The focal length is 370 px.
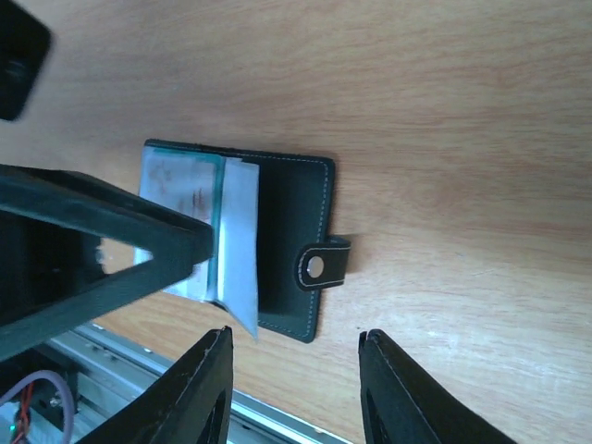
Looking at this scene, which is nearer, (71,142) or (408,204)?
(408,204)

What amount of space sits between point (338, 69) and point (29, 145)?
1.111 feet

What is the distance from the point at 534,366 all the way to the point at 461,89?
124 millimetres

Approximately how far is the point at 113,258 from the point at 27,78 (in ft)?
0.592

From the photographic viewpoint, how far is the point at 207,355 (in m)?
0.076

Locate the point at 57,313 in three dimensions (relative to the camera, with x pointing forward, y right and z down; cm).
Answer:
(11.0, -7.2, 2.9)

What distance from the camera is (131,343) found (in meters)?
0.316

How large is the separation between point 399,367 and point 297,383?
0.164m

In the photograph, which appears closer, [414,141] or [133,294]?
[133,294]

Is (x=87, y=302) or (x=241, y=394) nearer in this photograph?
(x=87, y=302)

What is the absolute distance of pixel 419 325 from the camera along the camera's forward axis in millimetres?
178

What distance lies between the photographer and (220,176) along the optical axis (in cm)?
22.4

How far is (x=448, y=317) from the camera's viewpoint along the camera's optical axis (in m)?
0.171

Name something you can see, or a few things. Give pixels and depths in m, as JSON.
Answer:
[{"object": "snap strap", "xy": [319, 266], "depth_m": 0.174}]

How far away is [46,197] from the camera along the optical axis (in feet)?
0.351

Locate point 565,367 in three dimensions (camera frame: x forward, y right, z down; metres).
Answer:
(0.148, 0.112, 0.061)

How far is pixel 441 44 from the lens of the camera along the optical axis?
163 mm

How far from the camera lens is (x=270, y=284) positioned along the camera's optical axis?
0.216 m
